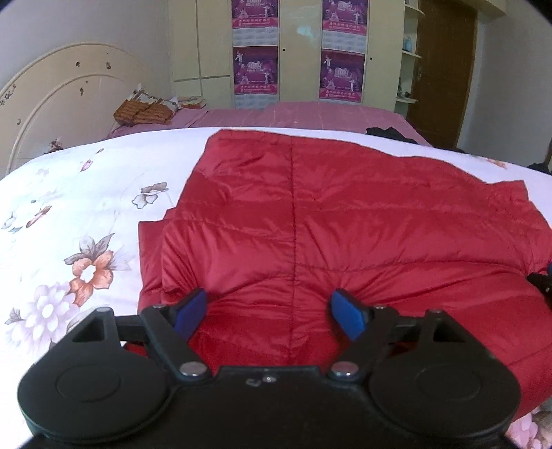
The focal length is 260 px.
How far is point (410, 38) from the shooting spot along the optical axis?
5.505 ft

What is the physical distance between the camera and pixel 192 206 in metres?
0.193

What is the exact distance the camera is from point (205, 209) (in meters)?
0.194

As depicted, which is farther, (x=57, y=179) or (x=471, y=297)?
(x=57, y=179)

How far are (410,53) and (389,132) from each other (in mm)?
1597

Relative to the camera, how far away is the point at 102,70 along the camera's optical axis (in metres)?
0.965

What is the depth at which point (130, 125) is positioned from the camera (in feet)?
4.144

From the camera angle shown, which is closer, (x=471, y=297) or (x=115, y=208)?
(x=471, y=297)

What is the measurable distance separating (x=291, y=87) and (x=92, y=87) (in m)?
1.520

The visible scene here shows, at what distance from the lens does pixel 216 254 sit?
168 mm

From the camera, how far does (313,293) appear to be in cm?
15.4

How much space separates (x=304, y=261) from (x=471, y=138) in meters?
3.285

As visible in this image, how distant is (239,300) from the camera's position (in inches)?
5.94

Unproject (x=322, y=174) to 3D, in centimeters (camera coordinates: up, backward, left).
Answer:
(5.7, -24.0, -5.1)

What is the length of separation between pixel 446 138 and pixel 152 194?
3190 millimetres

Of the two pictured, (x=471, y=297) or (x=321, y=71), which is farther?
(x=321, y=71)

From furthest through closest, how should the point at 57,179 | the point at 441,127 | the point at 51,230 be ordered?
the point at 441,127
the point at 57,179
the point at 51,230

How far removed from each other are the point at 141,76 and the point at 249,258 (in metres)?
1.830

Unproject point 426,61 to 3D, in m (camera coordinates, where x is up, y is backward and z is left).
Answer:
(1.774, -1.817, -1.611)

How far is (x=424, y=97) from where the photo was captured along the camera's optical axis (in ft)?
6.809

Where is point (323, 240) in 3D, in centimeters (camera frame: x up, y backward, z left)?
(-0.4, -17.7, -3.7)

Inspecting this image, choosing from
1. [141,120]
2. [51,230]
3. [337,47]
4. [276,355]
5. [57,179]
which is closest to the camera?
[276,355]

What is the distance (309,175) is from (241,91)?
205.2 centimetres
